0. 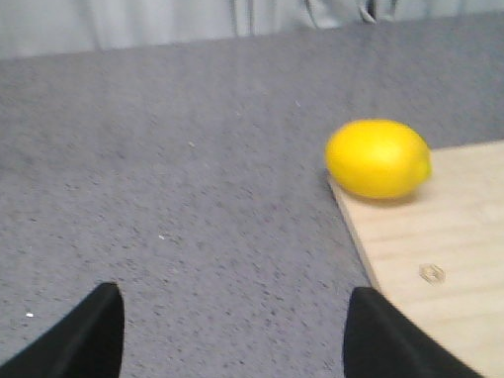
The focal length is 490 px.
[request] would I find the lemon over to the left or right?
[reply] right
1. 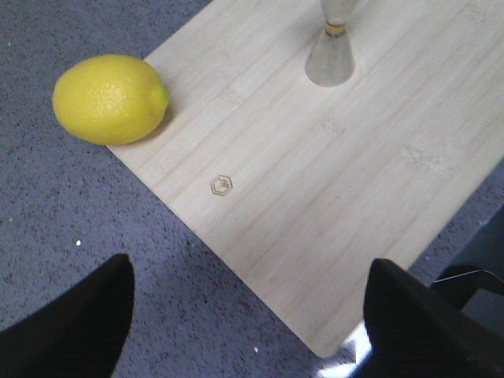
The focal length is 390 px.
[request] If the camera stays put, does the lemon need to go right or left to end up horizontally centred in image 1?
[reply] right
